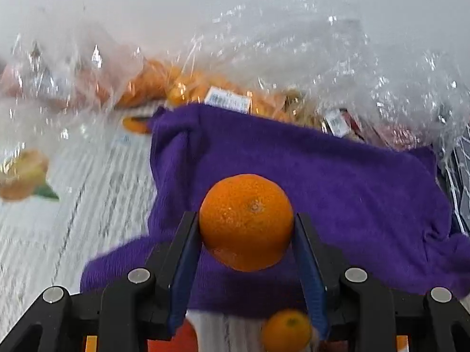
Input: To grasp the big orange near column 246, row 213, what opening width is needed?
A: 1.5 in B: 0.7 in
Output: A
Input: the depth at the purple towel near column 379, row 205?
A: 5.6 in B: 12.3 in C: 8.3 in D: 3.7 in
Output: B
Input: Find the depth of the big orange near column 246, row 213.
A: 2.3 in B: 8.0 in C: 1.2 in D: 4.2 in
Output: D
